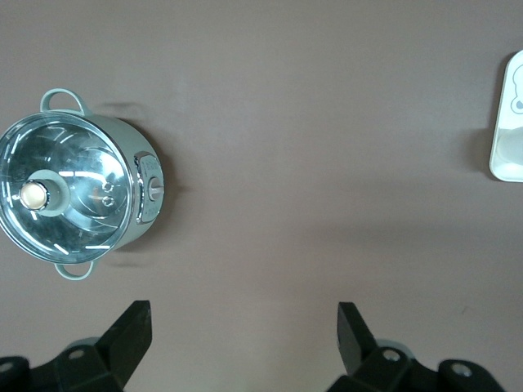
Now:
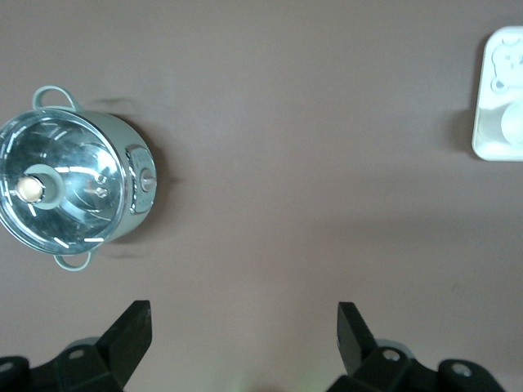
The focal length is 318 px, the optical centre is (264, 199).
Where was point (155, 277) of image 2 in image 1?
[157, 287]
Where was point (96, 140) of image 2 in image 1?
[104, 145]
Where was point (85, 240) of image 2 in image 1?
[87, 247]
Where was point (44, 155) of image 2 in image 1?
[48, 159]
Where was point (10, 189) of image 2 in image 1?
[12, 193]
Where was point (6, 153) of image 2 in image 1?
[10, 155]
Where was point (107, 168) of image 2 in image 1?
[112, 174]
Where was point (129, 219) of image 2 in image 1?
[135, 228]
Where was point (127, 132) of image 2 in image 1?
[135, 138]
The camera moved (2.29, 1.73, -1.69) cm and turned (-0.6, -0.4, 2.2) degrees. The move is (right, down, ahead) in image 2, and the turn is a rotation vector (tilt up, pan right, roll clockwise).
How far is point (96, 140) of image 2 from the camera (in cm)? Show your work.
Same point in image 1: (104, 145)
Lens distortion: small
Corrected for the turn = (104, 145) rotated by (0.6, 0.4, -2.2) degrees = (104, 148)
Parallax in x = 104 − 96 = 8 px, too small to triangulate
Estimated depth ≈ 52.9 cm
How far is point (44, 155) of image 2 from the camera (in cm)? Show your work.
Same point in image 1: (48, 159)
Lens distortion: small
Corrected for the turn = (48, 159) rotated by (0.6, 0.4, -2.2) degrees = (50, 164)
Parallax in y = 164 − 155 = 9 px, too small to triangulate
Estimated depth ≈ 54.7 cm
